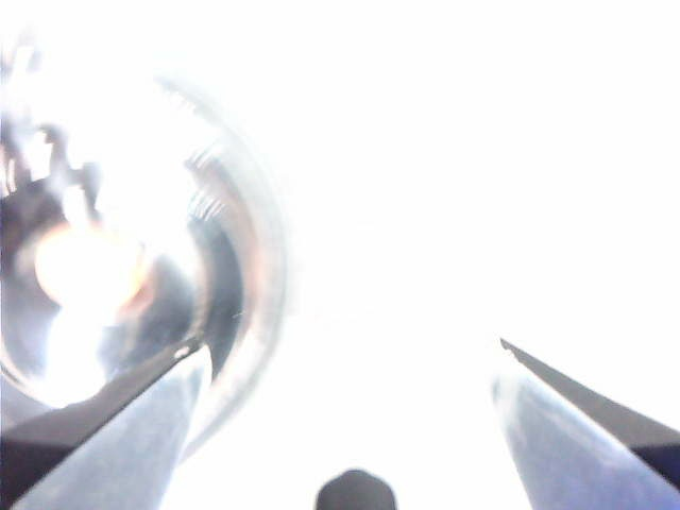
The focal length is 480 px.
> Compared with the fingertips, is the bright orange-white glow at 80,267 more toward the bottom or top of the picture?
top
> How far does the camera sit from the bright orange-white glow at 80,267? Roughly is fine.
326 mm
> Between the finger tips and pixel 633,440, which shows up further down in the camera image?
pixel 633,440
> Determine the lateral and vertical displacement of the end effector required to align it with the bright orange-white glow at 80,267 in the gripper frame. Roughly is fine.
181 mm left, 54 mm down
